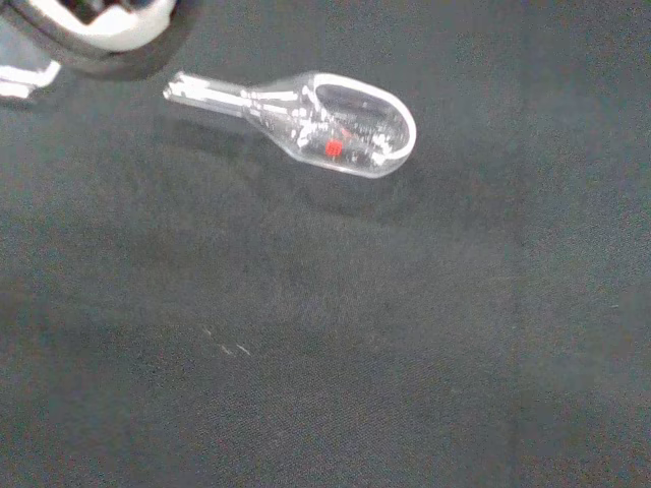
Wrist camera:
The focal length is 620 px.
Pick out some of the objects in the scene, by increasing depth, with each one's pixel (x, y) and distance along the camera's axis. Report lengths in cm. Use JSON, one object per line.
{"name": "clear glass object", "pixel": [326, 120], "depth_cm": 25.8}
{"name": "clear glass object", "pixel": [25, 70], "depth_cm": 28.0}

